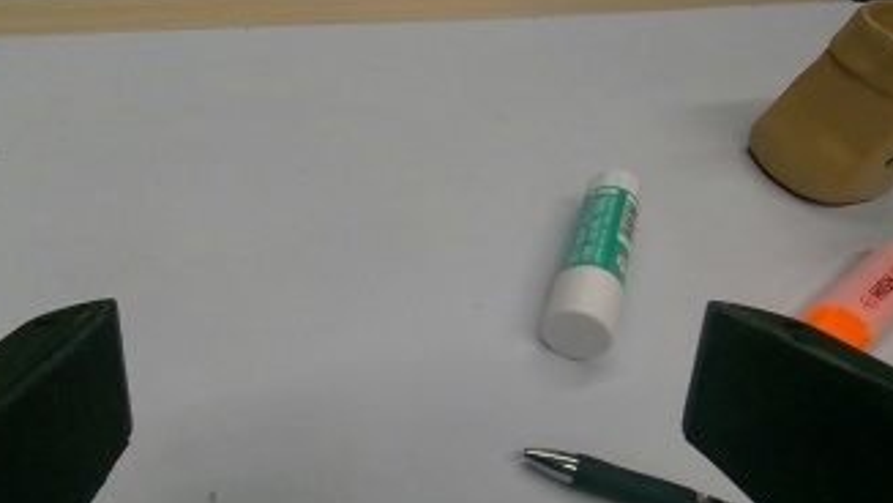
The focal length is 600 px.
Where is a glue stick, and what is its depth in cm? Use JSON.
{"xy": [588, 293], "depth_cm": 21.8}
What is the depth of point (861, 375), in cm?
6.8
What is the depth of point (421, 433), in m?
0.200
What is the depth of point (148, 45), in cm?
32.0
